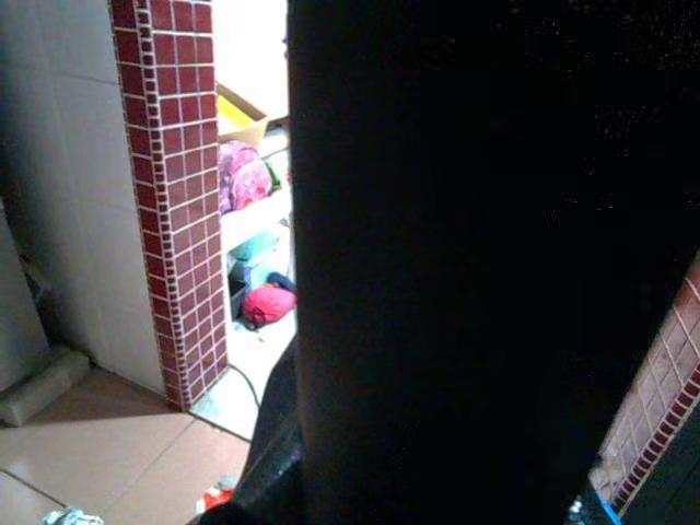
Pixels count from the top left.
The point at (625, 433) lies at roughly 30 inches from the camera.
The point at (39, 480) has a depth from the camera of 35 inches.
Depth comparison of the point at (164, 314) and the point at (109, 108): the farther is the point at (164, 314).
